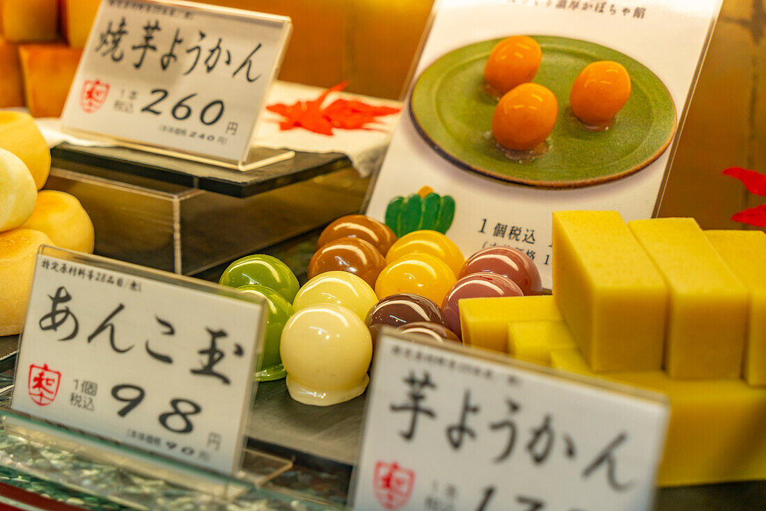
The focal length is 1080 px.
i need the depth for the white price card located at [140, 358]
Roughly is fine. ~14in
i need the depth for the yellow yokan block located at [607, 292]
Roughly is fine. ~14in
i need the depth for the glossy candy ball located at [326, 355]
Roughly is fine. ~16in
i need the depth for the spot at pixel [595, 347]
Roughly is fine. ~15in
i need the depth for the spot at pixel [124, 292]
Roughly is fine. ~14in
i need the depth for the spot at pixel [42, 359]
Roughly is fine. ~15in
